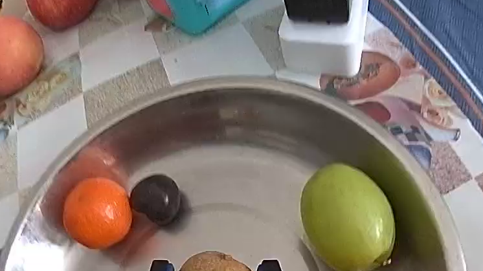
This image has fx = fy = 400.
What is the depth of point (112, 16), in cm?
34.4
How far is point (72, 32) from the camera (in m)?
0.355
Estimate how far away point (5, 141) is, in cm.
30.1
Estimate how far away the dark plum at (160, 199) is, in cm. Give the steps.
Physical size ~ 2.5 cm
Edges: (144, 216), (176, 184)
Size in the image = sqrt((176 - 144)**2 + (216 - 184)**2) = 45 px
Depth = focal length * physical size / size in the image = 400 * 2.5 / 45 = 22.2 cm
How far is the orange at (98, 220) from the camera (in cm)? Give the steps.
Physical size ~ 4.0 cm
Edges: (98, 176), (98, 249)
Size in the image = 249 - 176 = 73 px
Depth = focal length * physical size / size in the image = 400 * 4.0 / 73 = 21.9 cm
